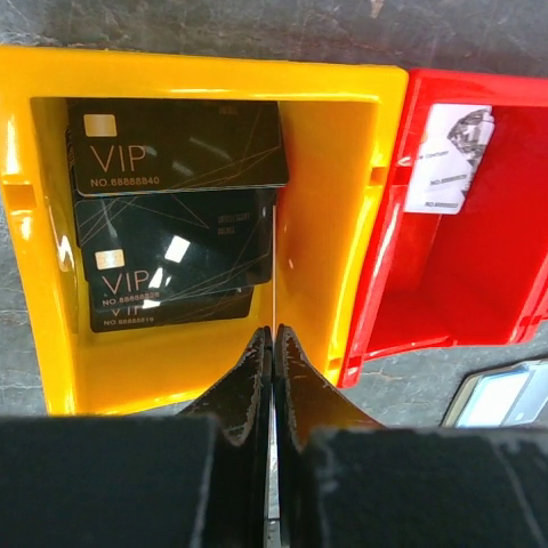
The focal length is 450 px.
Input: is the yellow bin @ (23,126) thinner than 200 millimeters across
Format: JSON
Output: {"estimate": true}
